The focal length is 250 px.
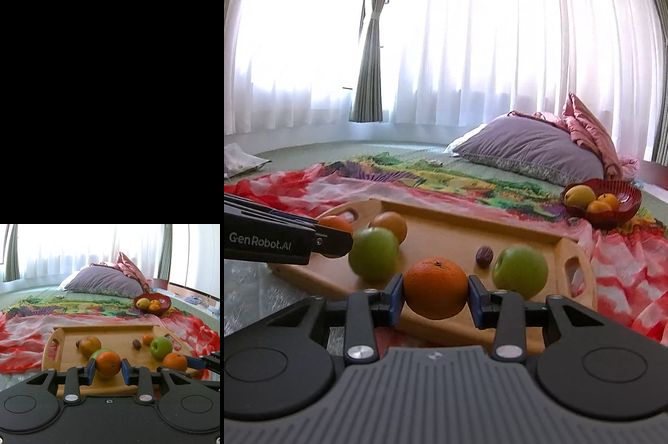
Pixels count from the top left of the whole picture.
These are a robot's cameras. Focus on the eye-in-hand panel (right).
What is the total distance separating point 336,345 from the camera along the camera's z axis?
0.596 ft

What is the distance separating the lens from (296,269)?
233mm

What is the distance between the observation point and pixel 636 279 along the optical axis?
288mm

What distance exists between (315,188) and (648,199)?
1228 millimetres

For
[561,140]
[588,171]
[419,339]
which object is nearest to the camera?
[419,339]

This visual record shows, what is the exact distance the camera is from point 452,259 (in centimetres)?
32.2

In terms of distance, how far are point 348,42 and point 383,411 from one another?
2.14 m

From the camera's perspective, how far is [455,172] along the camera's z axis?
78.2 cm

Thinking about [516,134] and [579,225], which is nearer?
[579,225]

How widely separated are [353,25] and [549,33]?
1.48 metres

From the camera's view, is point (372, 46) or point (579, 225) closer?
point (579, 225)

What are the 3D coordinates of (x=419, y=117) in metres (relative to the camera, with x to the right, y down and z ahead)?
(-0.184, -0.763, 1.744)

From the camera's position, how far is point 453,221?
422 millimetres

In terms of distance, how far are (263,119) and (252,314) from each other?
4.119ft

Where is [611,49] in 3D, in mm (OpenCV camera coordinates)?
(1138, -1157, 1142)

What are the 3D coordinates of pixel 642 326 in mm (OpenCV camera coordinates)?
(224, 118, 206)

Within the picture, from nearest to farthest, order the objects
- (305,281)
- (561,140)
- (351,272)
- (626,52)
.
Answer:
(305,281)
(351,272)
(561,140)
(626,52)

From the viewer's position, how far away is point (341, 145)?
1455mm

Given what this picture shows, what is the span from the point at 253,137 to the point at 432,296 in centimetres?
135.7

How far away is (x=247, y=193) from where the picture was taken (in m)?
0.42

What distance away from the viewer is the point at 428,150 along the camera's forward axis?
55.84 inches

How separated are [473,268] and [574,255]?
136 millimetres
